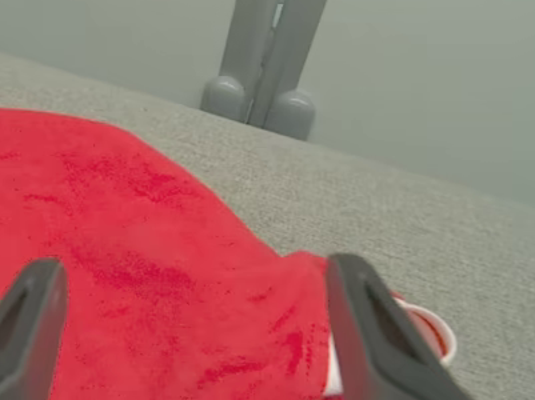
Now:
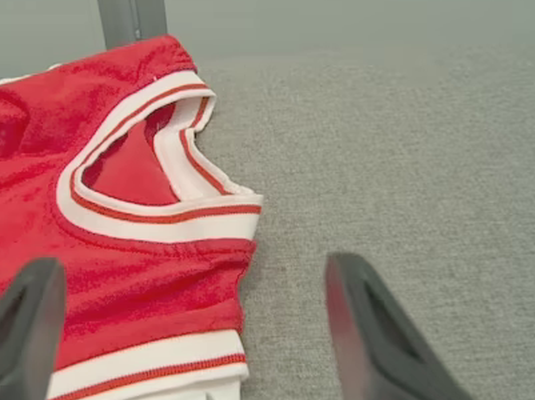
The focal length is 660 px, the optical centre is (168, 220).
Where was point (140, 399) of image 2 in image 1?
out of view
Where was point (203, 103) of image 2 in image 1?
hidden
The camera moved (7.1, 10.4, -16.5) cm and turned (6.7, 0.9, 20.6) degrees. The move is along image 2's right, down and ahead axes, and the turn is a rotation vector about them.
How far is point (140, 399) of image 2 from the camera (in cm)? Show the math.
Match in image 1: out of view, so can't triangulate
Depth by eye ≈ 21.3 cm
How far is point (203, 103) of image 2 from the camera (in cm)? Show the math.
Match in image 1: hidden, so can't triangulate
Depth by eye ≈ 38.4 cm
